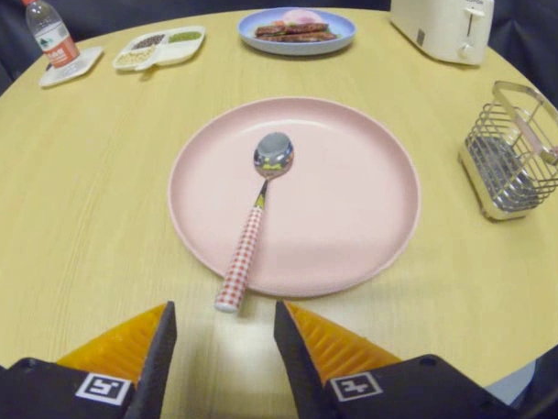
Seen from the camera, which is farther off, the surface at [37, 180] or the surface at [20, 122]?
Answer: the surface at [20, 122]
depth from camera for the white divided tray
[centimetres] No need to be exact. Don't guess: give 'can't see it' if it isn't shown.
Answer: 40 centimeters
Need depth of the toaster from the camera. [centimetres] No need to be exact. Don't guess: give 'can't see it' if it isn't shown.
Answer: 30 centimeters
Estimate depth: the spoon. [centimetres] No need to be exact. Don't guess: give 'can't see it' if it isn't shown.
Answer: 21 centimeters
